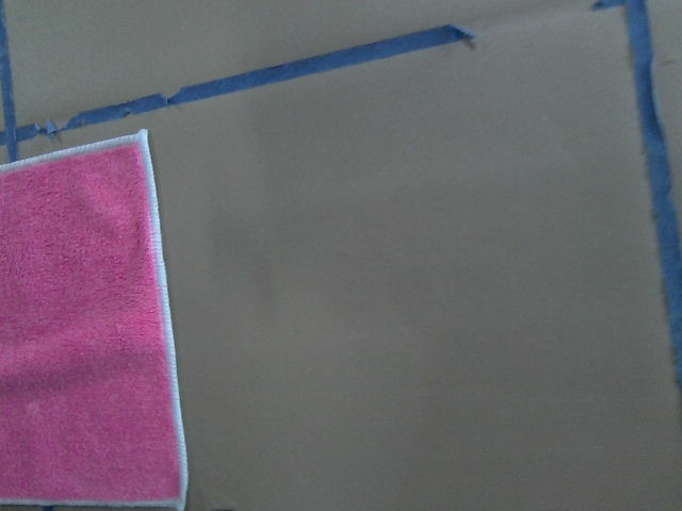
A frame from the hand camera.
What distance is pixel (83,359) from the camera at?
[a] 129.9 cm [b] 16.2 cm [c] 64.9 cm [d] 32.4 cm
[d] 32.4 cm
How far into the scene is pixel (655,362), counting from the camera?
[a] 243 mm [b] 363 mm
[a] 243 mm
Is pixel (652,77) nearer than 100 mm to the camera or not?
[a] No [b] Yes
[a] No
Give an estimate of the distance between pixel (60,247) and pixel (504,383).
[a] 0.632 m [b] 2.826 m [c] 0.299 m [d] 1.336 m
[c] 0.299 m
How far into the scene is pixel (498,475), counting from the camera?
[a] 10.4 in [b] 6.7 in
[a] 10.4 in
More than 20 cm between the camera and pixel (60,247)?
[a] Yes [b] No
[a] Yes
